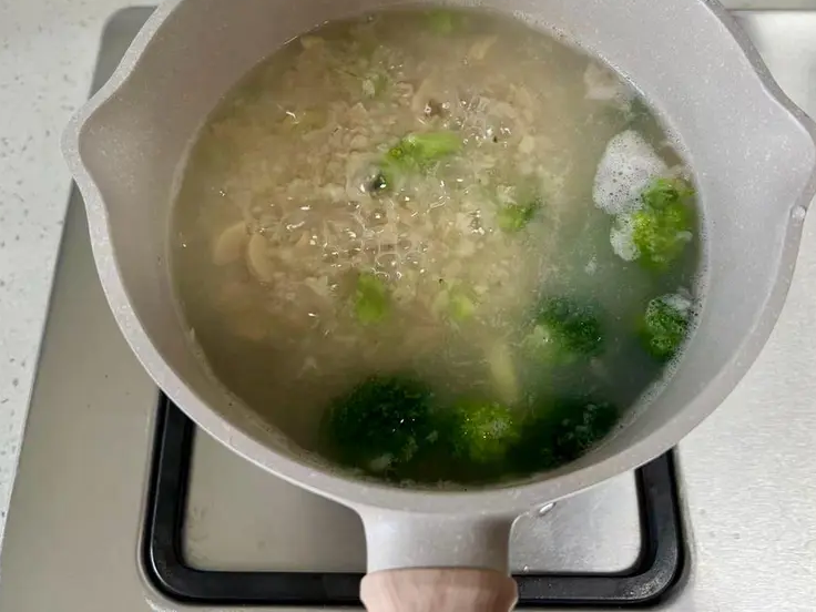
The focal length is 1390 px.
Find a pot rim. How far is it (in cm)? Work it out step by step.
Location: (399, 495)
Edge pixels: (83, 190), (776, 317)
Size in pixels = √((776 - 83)² + (317 - 190)²) = 705 px
Real size ≈ 16.9 cm
Distance = focal length × real size / size in pixels = 1390 × 16.9 / 705 = 33.3 cm
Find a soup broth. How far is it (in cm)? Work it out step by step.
Location: (438, 247)
Edge pixels: (176, 207), (691, 283)
Size in pixels = √((691 - 176)² + (283 - 207)²) = 521 px
Real size ≈ 15.9 cm
Distance = focal length × real size / size in pixels = 1390 × 15.9 / 521 = 42.4 cm
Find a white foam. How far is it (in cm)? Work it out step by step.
Location: (625, 172)
Edge pixels: (604, 211), (643, 139)
Size in pixels = √((643 - 604)² + (211 - 139)²) = 82 px
Real size ≈ 2.6 cm
Distance = focal length × real size / size in pixels = 1390 × 2.6 / 82 = 44.1 cm
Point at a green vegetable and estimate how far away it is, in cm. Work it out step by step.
Location: (380, 424)
Edge pixels: (324, 447), (432, 403)
Size in pixels = √((432 - 324)² + (447 - 403)²) = 117 px
Real size ≈ 3.3 cm
Distance = focal length × real size / size in pixels = 1390 × 3.3 / 117 = 39.2 cm
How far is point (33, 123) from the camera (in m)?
0.48
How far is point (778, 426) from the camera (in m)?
0.42
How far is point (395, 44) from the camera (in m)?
0.46
